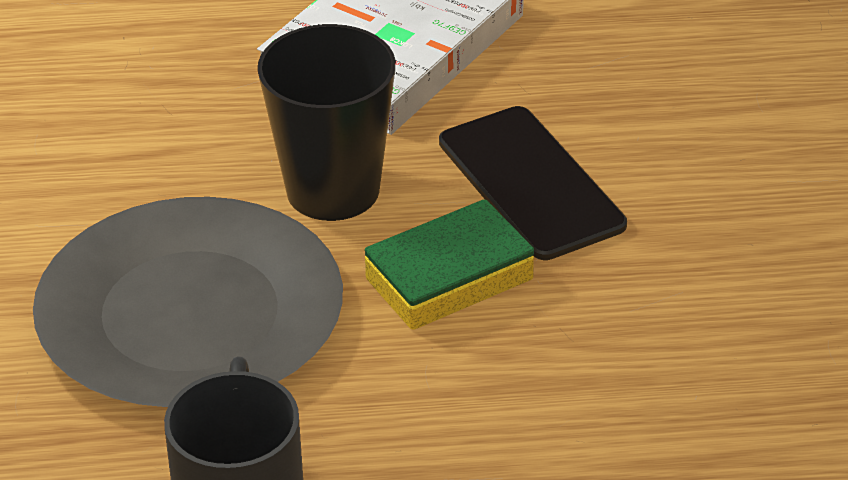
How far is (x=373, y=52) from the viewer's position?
1.613 meters

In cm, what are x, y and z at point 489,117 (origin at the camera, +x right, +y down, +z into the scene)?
(4.6, -8.6, 170.1)

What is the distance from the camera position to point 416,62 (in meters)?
1.719

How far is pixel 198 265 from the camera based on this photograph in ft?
5.232

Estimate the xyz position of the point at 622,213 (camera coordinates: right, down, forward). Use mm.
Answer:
(133, -18, 1622)

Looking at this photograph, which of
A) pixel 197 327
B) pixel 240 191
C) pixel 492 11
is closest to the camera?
pixel 197 327

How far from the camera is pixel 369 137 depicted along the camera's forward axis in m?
1.587

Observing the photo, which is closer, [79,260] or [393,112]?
[79,260]

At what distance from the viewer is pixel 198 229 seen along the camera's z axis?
161.3cm

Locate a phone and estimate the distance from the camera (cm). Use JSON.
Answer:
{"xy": [533, 182], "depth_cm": 164.7}

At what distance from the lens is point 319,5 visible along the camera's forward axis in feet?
5.815

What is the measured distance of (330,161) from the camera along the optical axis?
1.589 m

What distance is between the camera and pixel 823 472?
1453 mm

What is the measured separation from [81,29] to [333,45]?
0.263 metres

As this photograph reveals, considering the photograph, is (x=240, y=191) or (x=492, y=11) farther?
(x=492, y=11)

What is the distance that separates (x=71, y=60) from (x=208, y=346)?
33.1cm

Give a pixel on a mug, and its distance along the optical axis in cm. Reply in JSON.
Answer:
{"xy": [234, 428], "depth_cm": 143.8}

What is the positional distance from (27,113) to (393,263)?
329 mm

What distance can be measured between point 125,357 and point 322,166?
184 mm
